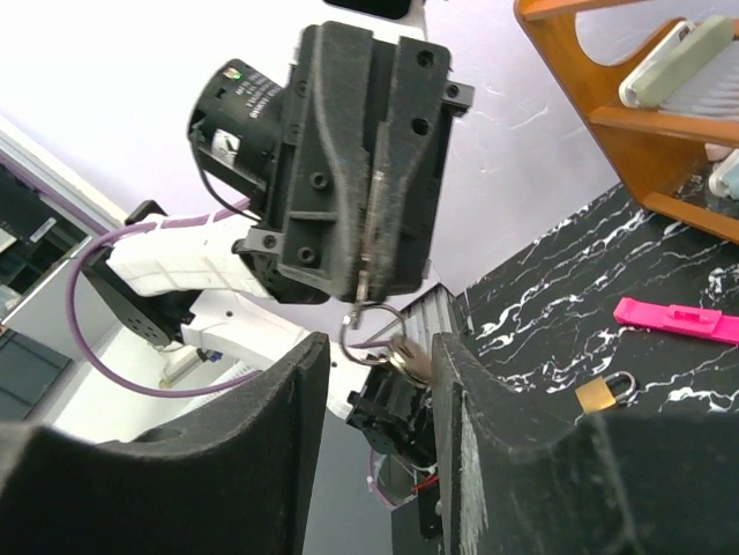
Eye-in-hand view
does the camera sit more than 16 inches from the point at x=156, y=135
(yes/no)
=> yes
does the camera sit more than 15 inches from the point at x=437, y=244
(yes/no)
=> yes
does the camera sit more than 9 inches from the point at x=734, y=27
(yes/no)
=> yes
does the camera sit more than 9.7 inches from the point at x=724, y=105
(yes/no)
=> yes
